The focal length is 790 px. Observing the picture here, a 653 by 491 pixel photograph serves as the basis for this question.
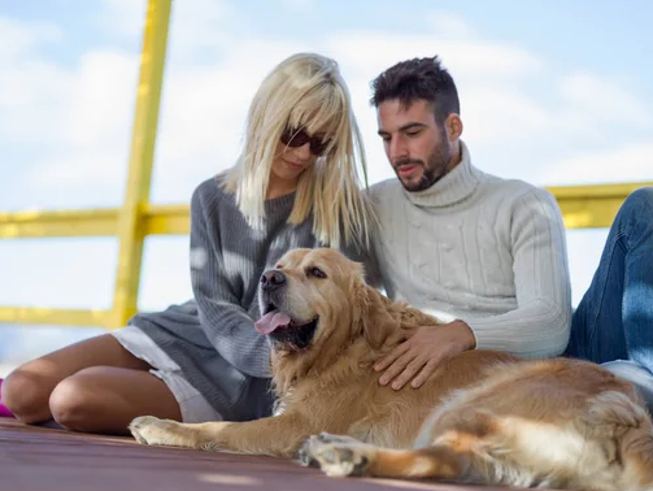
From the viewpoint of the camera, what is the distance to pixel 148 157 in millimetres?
4815

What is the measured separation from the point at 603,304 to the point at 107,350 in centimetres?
179

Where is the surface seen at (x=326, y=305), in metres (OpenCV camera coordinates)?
(0.00, 0.19, 2.47)

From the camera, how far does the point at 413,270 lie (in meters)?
2.88

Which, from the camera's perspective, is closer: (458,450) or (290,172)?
(458,450)

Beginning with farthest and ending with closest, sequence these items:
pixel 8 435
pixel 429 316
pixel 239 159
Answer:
pixel 239 159
pixel 429 316
pixel 8 435

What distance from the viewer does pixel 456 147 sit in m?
3.03

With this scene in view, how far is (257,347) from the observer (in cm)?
268

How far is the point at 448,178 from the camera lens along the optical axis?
2904mm

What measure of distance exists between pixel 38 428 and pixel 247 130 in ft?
4.30

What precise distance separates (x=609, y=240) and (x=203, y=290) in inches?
56.2

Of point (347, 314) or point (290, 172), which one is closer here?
point (347, 314)

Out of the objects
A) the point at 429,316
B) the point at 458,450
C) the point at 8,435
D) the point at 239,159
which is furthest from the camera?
the point at 239,159

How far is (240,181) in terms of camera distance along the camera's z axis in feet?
9.64

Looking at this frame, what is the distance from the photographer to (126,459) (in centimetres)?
163

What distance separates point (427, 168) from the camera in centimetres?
288

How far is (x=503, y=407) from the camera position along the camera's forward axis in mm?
1855

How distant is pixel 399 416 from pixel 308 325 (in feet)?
1.40

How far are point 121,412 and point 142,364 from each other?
16.3 inches

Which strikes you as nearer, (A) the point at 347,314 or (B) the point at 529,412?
(B) the point at 529,412

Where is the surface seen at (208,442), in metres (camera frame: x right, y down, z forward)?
(-0.34, 0.56, 2.25)

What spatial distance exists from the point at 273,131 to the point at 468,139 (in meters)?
0.79

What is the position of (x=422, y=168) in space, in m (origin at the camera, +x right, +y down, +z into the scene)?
(0.35, -0.28, 2.88)
